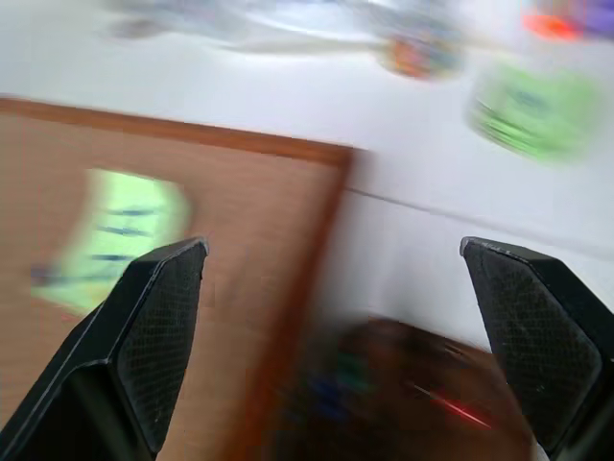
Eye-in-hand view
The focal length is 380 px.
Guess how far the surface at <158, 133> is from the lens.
28.7 centimetres.

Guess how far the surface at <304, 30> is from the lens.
35.9 centimetres.

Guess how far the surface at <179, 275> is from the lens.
8.3 centimetres.

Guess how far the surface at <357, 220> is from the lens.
21.1 centimetres.

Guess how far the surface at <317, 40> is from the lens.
35.9 centimetres.

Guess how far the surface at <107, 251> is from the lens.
21.5 centimetres.

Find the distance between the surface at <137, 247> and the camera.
21.5 centimetres.

